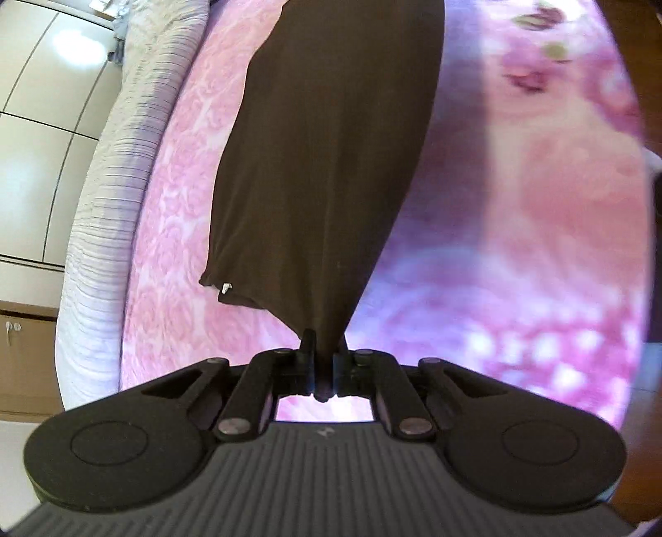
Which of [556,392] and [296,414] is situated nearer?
[556,392]

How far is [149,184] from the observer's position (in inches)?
23.54

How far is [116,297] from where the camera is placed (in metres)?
0.583

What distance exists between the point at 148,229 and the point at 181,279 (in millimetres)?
214

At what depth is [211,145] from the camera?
42.9cm

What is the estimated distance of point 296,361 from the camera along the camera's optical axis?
0.362 ft

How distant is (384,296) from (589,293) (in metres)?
0.144

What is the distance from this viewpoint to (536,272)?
157 millimetres

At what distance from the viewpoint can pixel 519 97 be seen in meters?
0.168

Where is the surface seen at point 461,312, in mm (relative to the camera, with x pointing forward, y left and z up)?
(185, -85, -27)

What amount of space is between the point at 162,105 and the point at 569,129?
2.546 feet

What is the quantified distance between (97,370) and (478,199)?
2.611ft

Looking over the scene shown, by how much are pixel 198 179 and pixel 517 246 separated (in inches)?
17.25

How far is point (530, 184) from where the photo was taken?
0.535ft

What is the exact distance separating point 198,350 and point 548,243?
40.0cm

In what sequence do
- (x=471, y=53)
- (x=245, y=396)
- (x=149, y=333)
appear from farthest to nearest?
(x=149, y=333), (x=471, y=53), (x=245, y=396)

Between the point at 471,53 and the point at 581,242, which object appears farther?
the point at 471,53

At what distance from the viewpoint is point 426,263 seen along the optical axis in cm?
20.5

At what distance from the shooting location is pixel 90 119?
45.03 inches

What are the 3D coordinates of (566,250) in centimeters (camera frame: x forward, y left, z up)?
(14.5, -14.2, 1.2)

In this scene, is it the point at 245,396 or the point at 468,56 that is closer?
the point at 245,396

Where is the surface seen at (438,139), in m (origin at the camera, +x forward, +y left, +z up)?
(0.207, -0.082, 0.097)

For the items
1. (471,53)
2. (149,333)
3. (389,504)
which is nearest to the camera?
(389,504)
